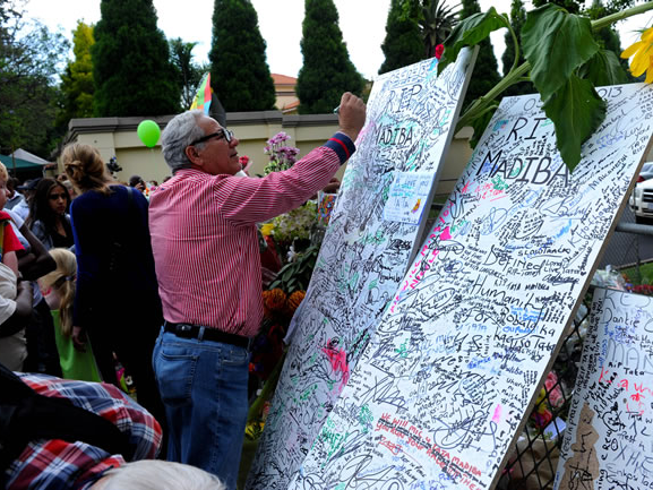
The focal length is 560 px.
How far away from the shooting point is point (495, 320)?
5.24 ft

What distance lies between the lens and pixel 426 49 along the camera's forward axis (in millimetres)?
28012

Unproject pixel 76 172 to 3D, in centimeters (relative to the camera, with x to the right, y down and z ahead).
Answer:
(-144, -42, 326)

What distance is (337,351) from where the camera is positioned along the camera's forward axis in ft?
7.51

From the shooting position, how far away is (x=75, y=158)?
10.7 feet

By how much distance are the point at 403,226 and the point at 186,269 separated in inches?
35.4

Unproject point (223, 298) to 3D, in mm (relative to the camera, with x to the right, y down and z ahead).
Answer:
(-415, 215, 2273)

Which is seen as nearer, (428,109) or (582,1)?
(428,109)

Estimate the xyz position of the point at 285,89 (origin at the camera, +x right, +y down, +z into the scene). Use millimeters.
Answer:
(-4394, -16751, 60772)

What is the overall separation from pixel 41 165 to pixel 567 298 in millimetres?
27247

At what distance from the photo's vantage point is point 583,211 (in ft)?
5.11

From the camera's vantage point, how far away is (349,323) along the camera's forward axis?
2.26 meters

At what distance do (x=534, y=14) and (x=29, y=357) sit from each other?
2.92 meters

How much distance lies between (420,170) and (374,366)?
2.46 feet

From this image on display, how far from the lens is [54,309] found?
12.6 feet

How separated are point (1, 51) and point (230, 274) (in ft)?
71.6

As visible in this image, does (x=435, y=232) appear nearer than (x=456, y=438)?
No

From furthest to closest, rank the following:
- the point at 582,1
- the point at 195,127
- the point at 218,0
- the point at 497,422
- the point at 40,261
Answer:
the point at 218,0 → the point at 582,1 → the point at 40,261 → the point at 195,127 → the point at 497,422

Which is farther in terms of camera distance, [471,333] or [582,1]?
[582,1]

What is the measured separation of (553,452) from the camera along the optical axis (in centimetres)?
268

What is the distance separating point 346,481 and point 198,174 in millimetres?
1339

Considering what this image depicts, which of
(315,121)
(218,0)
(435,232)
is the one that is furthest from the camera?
(218,0)

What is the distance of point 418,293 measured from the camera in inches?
73.7
